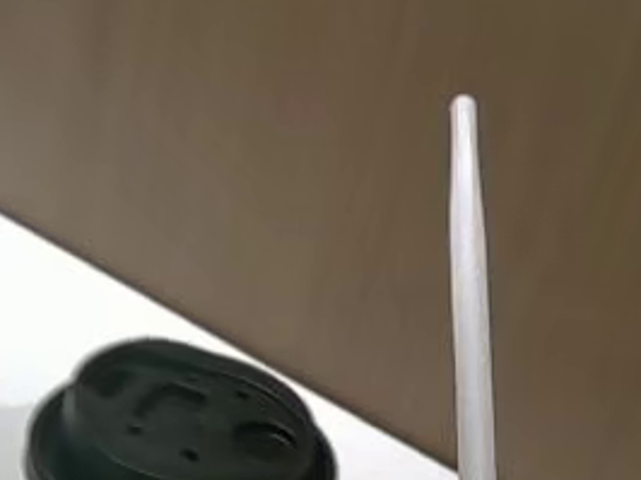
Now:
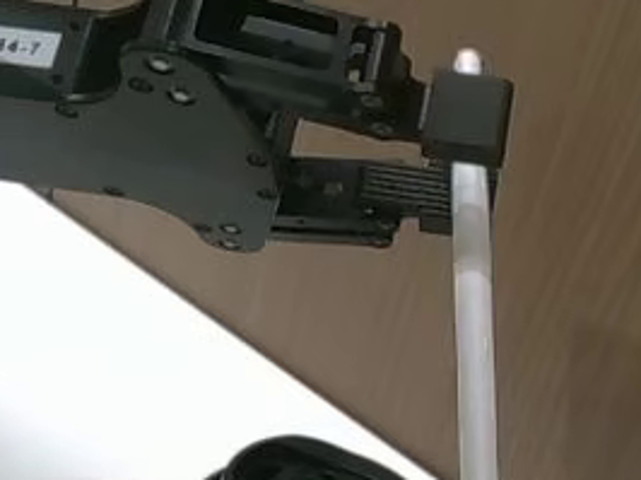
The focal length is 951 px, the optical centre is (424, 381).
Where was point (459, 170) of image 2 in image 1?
moved
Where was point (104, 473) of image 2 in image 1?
out of view
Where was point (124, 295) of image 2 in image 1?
out of view
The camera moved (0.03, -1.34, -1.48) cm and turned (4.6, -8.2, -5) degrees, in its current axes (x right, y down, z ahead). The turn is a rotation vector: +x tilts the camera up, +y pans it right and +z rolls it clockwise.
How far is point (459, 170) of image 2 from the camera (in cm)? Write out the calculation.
Match in image 1: it moved, so can't triangulate
Depth ≈ 23.3 cm
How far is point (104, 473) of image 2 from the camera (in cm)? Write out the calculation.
Match in image 1: out of view, so can't triangulate
Depth ≈ 45.0 cm
